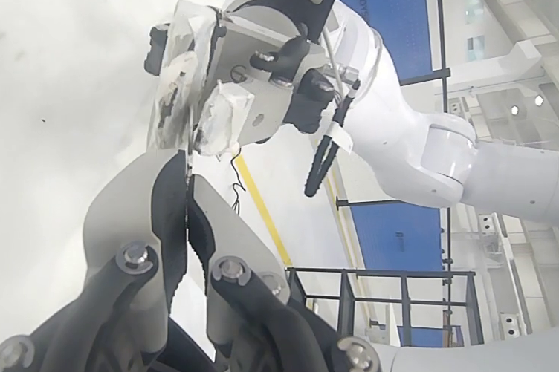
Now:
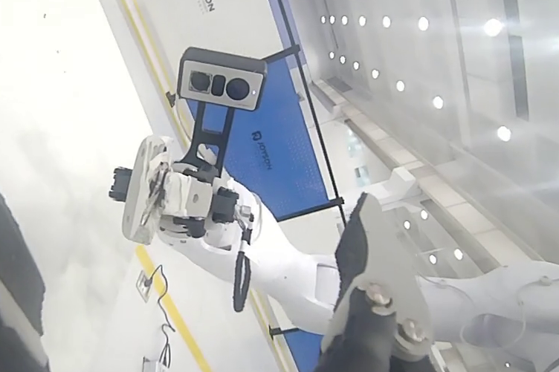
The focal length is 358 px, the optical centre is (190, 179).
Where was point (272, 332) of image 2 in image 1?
[338, 203]
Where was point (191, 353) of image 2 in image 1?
[259, 213]
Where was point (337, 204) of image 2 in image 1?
[442, 77]
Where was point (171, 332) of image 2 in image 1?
[242, 191]
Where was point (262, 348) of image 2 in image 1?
[327, 217]
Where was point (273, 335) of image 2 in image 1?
[339, 206]
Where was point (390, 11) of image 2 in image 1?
out of view
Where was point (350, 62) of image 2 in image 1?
out of view
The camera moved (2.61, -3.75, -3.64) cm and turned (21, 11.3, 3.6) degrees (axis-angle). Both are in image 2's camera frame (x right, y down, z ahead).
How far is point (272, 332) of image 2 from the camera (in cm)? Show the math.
Match in image 1: (338, 203)
Lens distortion: small
Without the rotation = (338, 203) rotated by (-21, -11.3, -3.6) degrees = (275, 331)
Disparity in x = 275 − 272 = 3 px, too small to triangulate
Estimated depth ≈ 388.3 cm
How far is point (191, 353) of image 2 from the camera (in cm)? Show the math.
Match in image 1: (259, 213)
Lens distortion: small
Without the rotation = (259, 213) rotated by (-21, -11.3, -3.6) degrees = (197, 352)
Disparity in x = 197 − 191 = 6 px, too small to triangulate
Estimated depth ≈ 201.4 cm
